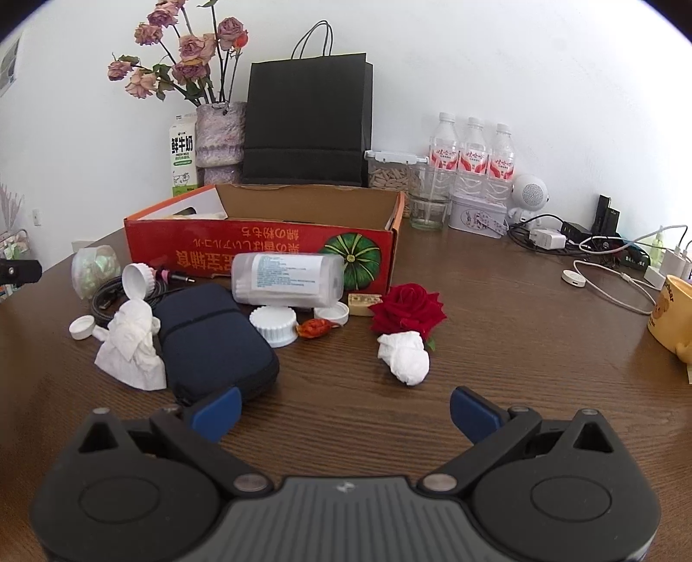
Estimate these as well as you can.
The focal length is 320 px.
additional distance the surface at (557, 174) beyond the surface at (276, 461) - 16 in
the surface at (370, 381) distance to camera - 9 in
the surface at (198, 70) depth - 18 in
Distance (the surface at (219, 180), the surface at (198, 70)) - 10 in
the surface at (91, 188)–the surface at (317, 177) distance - 37 in
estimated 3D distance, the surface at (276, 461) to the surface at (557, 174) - 30 in
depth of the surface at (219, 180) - 25 in
